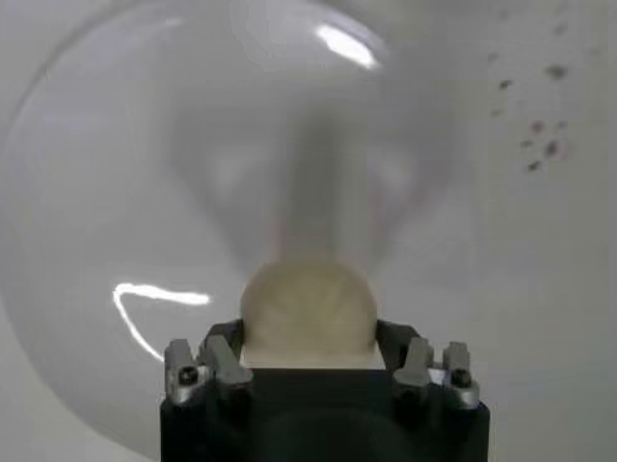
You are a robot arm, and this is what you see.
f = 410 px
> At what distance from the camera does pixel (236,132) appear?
Around 28.3 cm.
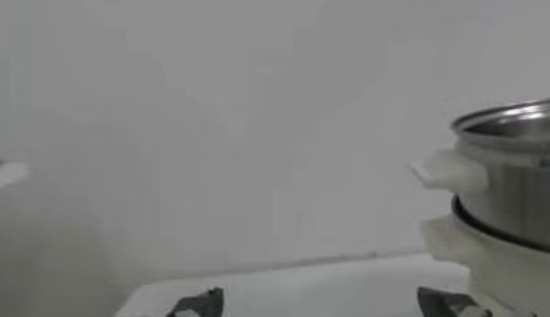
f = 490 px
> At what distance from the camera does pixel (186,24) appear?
Around 68.8 cm.
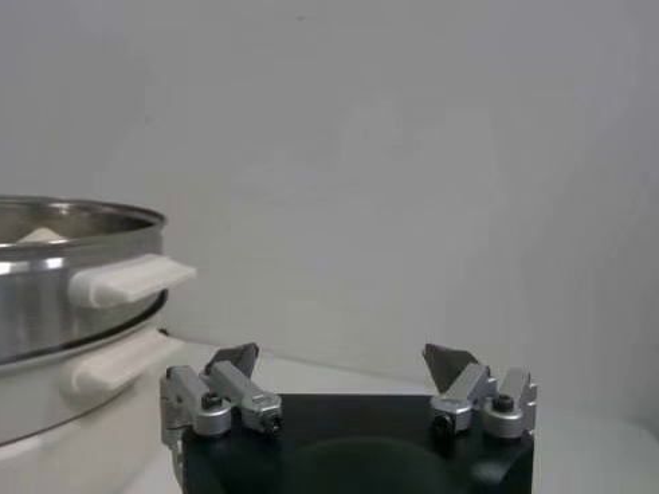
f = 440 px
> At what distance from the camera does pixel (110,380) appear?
Around 28.0 cm.
